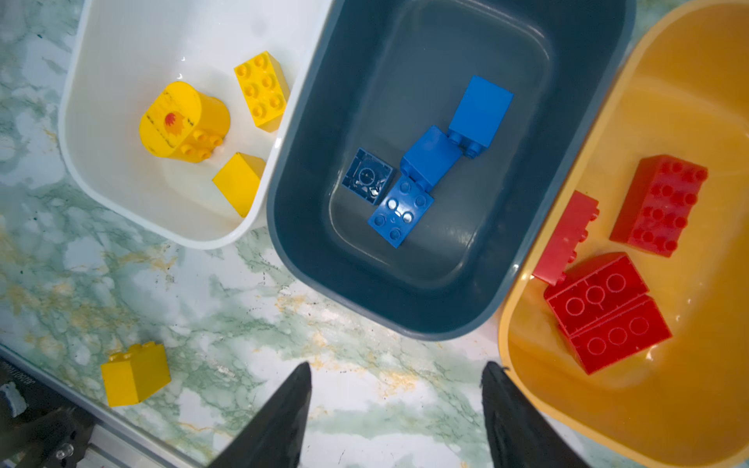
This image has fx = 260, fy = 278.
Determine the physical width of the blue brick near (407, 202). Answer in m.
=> 0.031 m.
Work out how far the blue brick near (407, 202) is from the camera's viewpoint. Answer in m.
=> 0.208 m.
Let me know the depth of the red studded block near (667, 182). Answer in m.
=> 0.185 m.
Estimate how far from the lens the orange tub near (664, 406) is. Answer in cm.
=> 19.0 cm.
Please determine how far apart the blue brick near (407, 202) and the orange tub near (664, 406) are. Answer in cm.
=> 23.4 cm.
